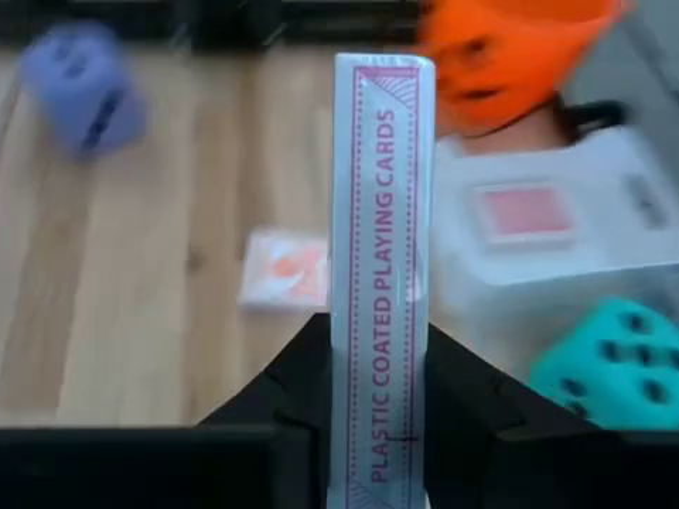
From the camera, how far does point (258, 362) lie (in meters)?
0.36

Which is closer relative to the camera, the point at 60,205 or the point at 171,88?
the point at 60,205

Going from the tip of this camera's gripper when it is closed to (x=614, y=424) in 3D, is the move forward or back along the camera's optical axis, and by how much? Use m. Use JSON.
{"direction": "forward", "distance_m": 0.194}

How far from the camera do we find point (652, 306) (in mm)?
374

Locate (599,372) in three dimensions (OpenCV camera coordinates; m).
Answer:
(0.165, 0.075, 0.296)

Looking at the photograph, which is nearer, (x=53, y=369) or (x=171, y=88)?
(x=53, y=369)

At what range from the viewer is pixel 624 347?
0.31m

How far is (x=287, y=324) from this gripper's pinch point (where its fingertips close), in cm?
27.8

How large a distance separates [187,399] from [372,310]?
299mm

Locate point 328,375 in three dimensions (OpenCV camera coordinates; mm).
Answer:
(-2, 21, 78)

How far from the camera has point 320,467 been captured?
70 mm

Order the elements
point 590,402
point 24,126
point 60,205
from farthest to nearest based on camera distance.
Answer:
point 24,126, point 60,205, point 590,402

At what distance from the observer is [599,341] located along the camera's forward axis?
30.6 cm

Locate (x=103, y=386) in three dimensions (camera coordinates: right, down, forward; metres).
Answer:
(-0.177, 0.099, 0.339)

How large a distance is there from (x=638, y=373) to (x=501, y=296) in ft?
0.32

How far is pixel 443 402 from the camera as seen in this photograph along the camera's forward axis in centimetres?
7.6

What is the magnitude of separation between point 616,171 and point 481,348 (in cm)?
21.3

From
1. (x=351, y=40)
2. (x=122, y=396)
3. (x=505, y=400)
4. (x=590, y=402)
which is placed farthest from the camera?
(x=351, y=40)

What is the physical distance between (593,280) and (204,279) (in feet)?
1.02

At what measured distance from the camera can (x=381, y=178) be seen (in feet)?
0.28

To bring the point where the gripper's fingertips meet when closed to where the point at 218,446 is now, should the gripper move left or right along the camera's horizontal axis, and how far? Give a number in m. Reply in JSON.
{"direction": "left", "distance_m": 0.017}

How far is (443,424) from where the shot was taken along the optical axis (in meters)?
0.08

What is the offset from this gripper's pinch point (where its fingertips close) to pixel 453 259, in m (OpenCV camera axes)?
(0.080, -0.015, 0.250)

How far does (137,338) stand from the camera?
36.0cm

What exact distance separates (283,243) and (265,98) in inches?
7.89

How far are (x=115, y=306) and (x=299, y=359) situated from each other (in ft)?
1.12

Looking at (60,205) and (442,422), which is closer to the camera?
(442,422)
